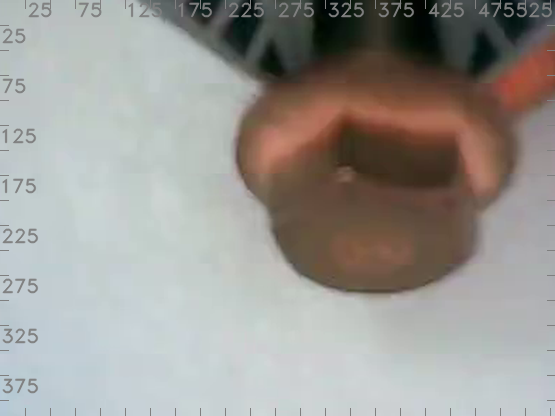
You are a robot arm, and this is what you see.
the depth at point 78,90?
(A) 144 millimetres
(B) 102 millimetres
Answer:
(A)
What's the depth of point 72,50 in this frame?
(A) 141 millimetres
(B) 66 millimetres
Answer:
(A)
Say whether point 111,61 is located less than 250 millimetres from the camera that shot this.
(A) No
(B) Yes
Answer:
(B)
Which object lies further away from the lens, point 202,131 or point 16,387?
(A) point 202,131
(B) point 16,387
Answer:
(B)
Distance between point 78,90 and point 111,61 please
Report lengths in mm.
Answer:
11 millimetres.
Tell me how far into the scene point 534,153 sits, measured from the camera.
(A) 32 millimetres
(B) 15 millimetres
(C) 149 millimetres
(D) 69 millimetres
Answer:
(C)
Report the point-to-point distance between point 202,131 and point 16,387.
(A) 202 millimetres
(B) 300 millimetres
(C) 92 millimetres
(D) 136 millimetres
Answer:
(C)
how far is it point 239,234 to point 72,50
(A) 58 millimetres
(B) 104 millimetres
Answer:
(A)
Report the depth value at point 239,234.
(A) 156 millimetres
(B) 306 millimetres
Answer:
(A)
